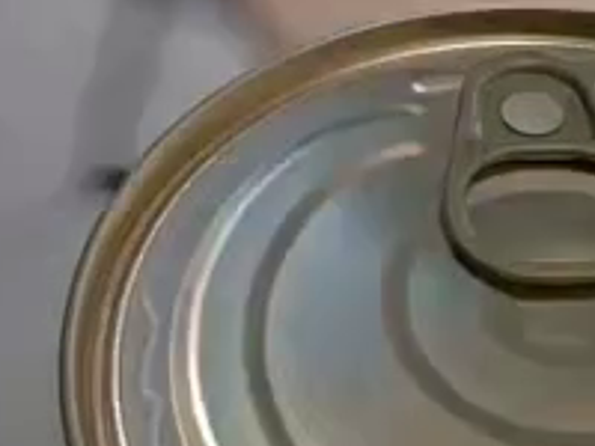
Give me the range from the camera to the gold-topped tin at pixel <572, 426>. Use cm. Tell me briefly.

The gold-topped tin at pixel <572, 426> is at a depth of 7.4 centimetres.

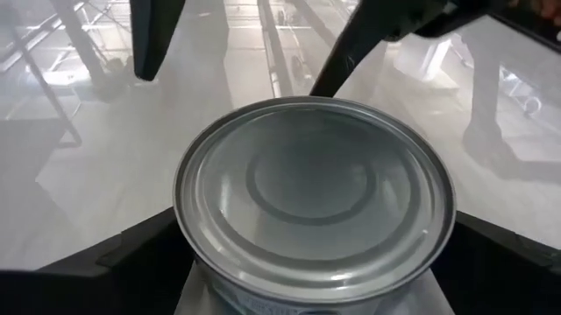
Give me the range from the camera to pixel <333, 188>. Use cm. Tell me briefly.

Pixel <333, 188> is at a depth of 8.7 centimetres.

